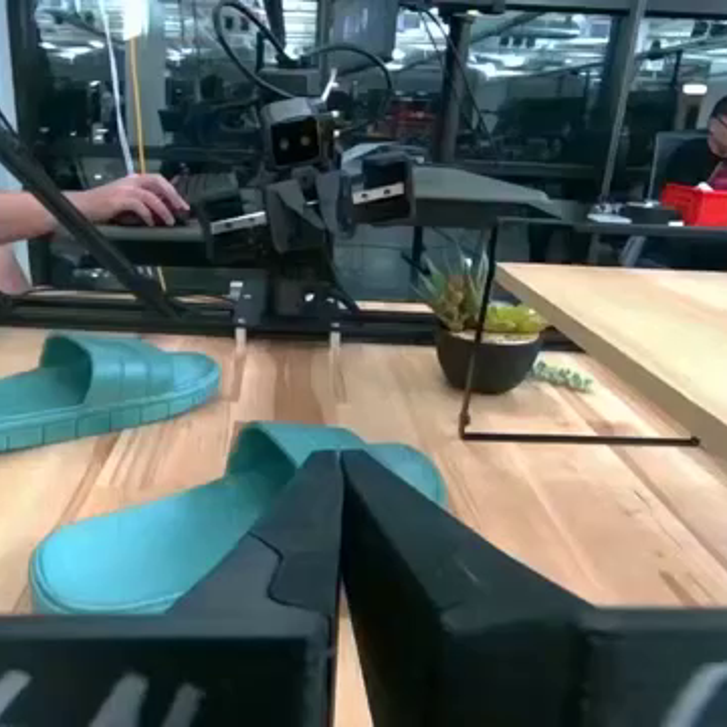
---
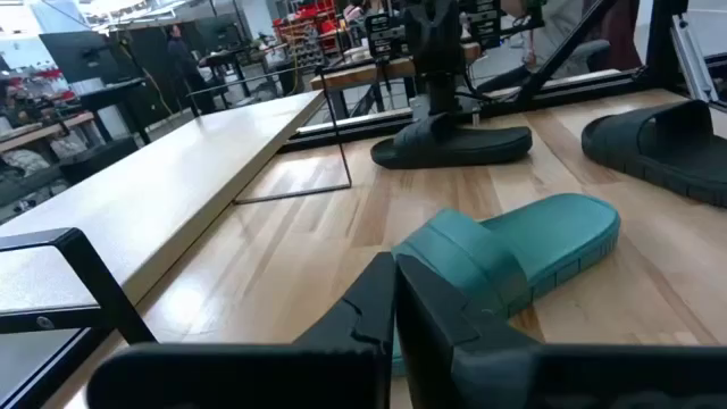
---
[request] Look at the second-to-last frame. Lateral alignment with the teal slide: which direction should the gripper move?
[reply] left
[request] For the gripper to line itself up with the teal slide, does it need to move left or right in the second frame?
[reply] right
